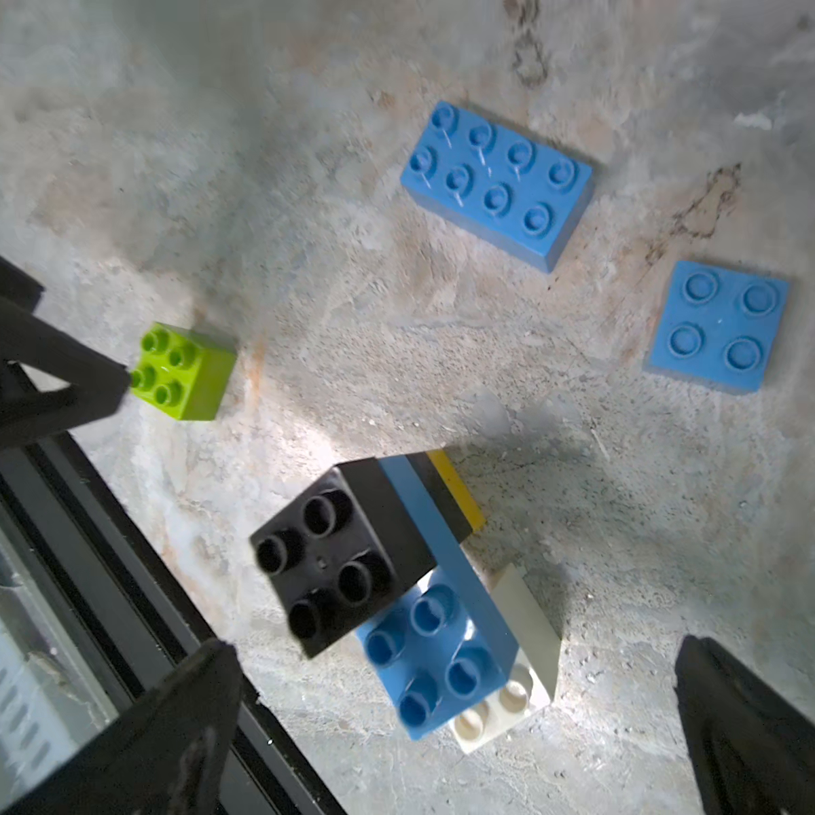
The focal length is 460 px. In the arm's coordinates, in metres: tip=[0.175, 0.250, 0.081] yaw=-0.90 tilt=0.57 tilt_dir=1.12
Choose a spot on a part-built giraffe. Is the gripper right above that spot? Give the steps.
Part-built giraffe: pixel (421, 606)
Going straight down, the gripper lands at: (473, 625)
Offset right in the image ~ -0.013 m
Offset up in the image ~ 0.004 m
Image right, in the arm's axes = (cos(yaw), sin(yaw)) = (cos(-0.90), sin(-0.90)) = (0.622, -0.783)
Image up, in the arm's axes = (-sin(yaw), cos(yaw)) = (0.783, 0.622)
Move = offset right * image right + offset up * image up = -0.013 * (0.622, -0.783) + 0.004 * (0.783, 0.622) = (-0.005, 0.013) m
New position = tip + move = (0.175, 0.250) + (-0.005, 0.013) = (0.170, 0.263) m
Length of the move = sqrt((-0.005)**2 + 0.013**2) = 0.014 m
Lined up (within 0.02 m)? 0.014 < 0.02, so yes
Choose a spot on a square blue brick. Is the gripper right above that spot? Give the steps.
Square blue brick: pixel (718, 324)
Going straight down, the gripper lands at: (473, 625)
Offset right in the image ~ 0.066 m
Offset up in the image ~ 0.075 m
Image right, in the arm's axes = (cos(yaw), sin(yaw)) = (cos(-0.90), sin(-0.90)) = (0.622, -0.783)
Image up, in the arm's axes = (-sin(yaw), cos(yaw)) = (0.783, 0.622)
Move = offset right * image right + offset up * image up = 0.066 * (0.622, -0.783) + 0.075 * (0.783, 0.622) = (0.100, -0.005) m
New position = tip + move = (0.175, 0.250) + (0.100, -0.005) = (0.275, 0.245) m
Length of the move = sqrt(0.100**2 + (-0.005)**2) = 0.100 m
Lined up (within 0.02 m)? 0.100 >= 0.02, so no
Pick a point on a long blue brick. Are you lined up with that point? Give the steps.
Long blue brick: pixel (499, 183)
Going straight down, the gripper lands at: (473, 625)
Offset right in the image ~ 0.000 m
Offset up in the image ~ 0.122 m
Image right, in the arm's axes = (cos(yaw), sin(yaw)) = (cos(-0.90), sin(-0.90)) = (0.622, -0.783)
Image up, in the arm's axes = (-sin(yaw), cos(yaw)) = (0.783, 0.622)
Move = offset right * image right + offset up * image up = 0.000 * (0.622, -0.783) + 0.122 * (0.783, 0.622) = (0.096, 0.076) m
New position = tip + move = (0.175, 0.250) + (0.096, 0.076) = (0.271, 0.326) m
Length of the move = sqrt(0.096**2 + 0.076**2) = 0.122 m
Lined up (within 0.02 m)? 0.122 >= 0.02, so no
